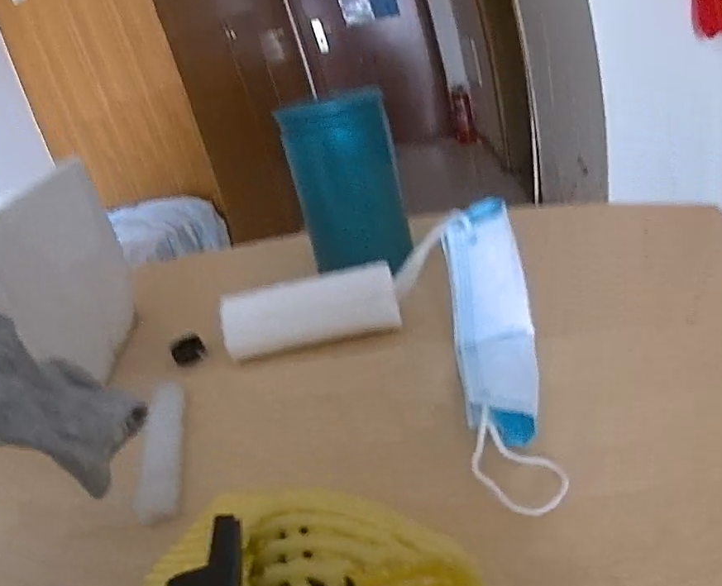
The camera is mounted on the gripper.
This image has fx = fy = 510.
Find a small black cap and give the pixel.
(188,351)
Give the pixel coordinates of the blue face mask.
(494,326)
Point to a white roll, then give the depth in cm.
(312,322), 32.6 centimeters
